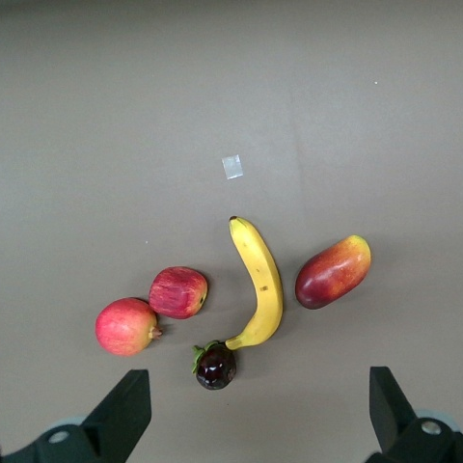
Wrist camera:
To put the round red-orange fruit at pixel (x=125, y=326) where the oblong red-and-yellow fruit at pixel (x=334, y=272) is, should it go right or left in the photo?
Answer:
Right
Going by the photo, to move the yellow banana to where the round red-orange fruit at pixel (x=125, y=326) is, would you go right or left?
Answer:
Left
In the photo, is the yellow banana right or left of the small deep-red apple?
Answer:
Right
